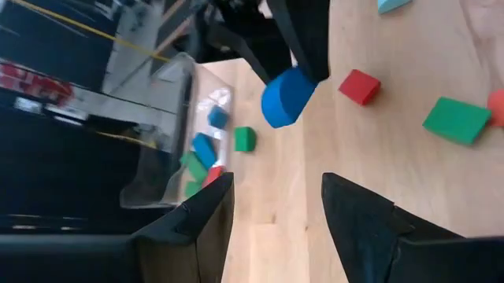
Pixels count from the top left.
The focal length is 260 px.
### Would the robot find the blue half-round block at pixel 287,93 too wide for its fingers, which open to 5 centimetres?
no

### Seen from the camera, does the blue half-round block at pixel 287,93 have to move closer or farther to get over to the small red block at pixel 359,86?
farther

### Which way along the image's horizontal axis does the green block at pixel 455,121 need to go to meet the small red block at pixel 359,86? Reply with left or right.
left

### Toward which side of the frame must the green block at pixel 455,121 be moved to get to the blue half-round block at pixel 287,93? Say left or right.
left

